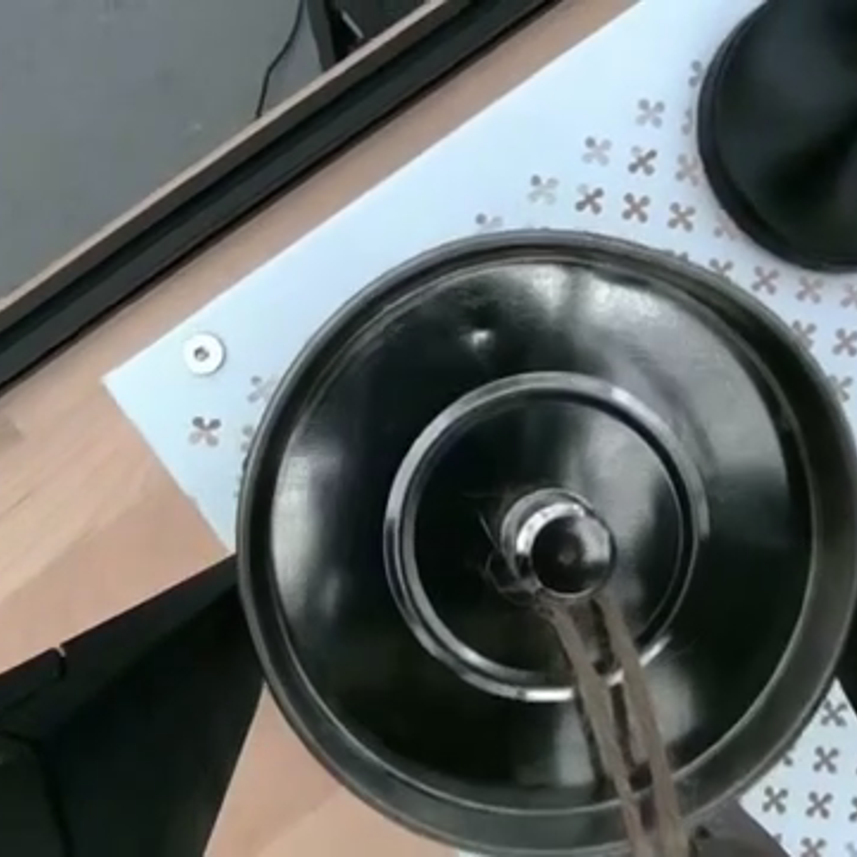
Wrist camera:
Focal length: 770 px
Q: how far are the fingertips from the black frame rail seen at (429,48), in centimeters? No need to be exact. Tell me briefly.
About 26 cm.
